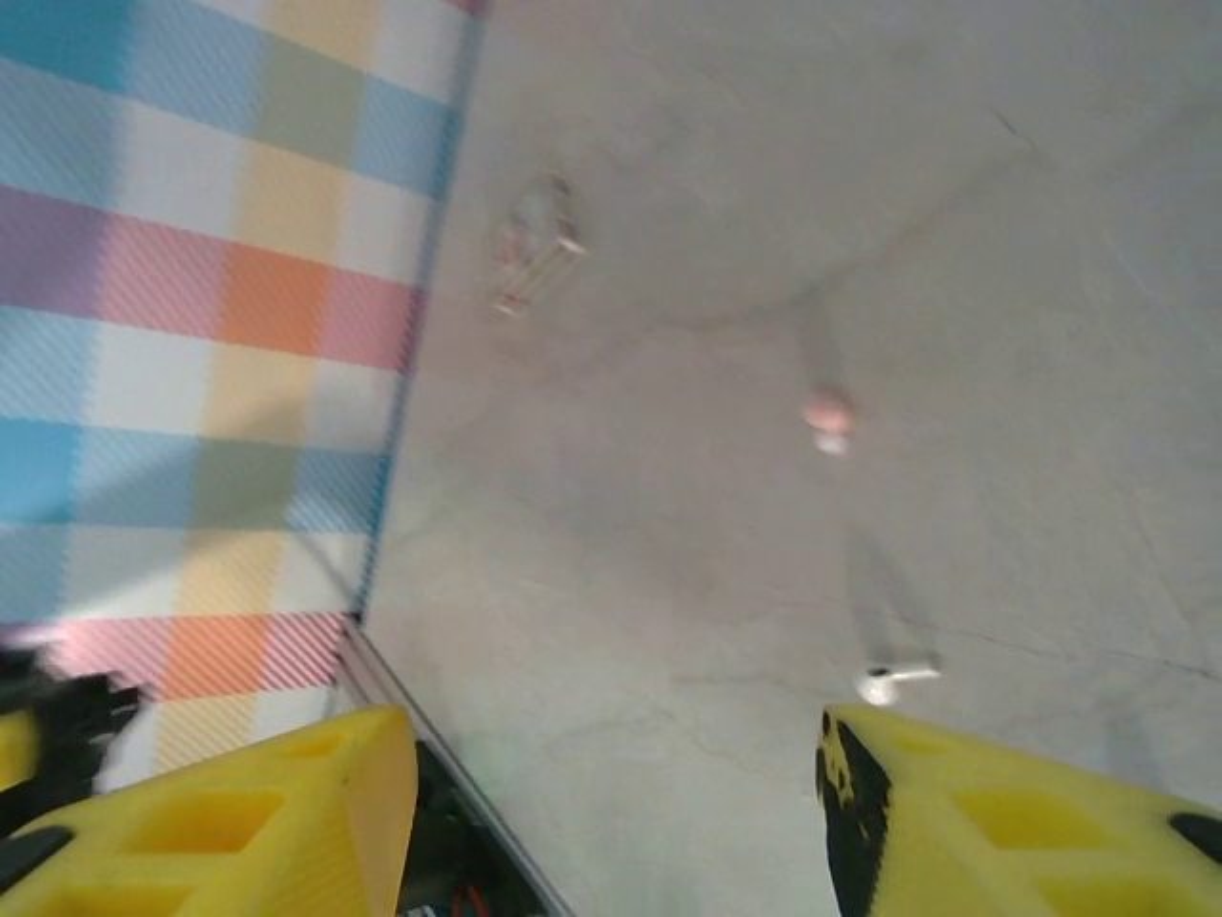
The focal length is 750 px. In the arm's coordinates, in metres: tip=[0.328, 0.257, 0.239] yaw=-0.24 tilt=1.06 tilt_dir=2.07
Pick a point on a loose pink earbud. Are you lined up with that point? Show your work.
Loose pink earbud: at (827, 413)
Going straight down, the gripper lands at: (1165, 680)
Offset right in the image: about -0.104 m
Offset up in the image: about 0.110 m
Image right, in the arm's axes = (cos(yaw), sin(yaw)) = (cos(-0.24), sin(-0.24)) = (0.971, -0.238)
Image up, in the arm's axes = (-sin(yaw), cos(yaw)) = (0.238, 0.971)
Move = offset right * image right + offset up * image up = -0.104 * (0.971, -0.238) + 0.110 * (0.238, 0.971) = (-0.075, 0.132) m
Goal = tip + move = (0.328, 0.257) + (-0.075, 0.132) = (0.253, 0.389) m
Distance to move = sqrt((-0.075)^2 + 0.132^2) = 0.152 m
Lined up (within 0.02 m)? 0.152 >= 0.02, so no
